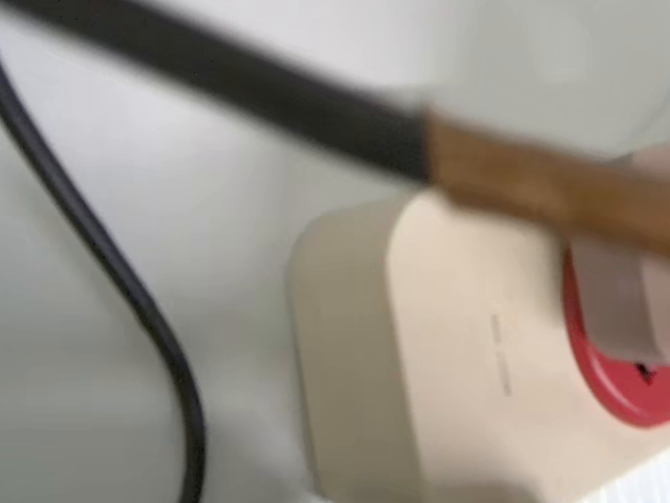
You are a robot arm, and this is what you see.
The camera is separated from the spot at pixel <247, 335> by 10.6 cm.
Measured from the camera, the spot at pixel <531, 376> is 10.1 cm away.
The spot at pixel <611, 68> sits 14.4 cm from the camera.
Taking depth into account, the spot at pixel <531, 376> and the spot at pixel <611, 68> are 7.8 cm apart.
In camera coordinates, the spot at pixel <6, 237> has a depth of 9.2 cm.
The distance between the lens and the spot at pixel <97, 413> is 9.7 cm.
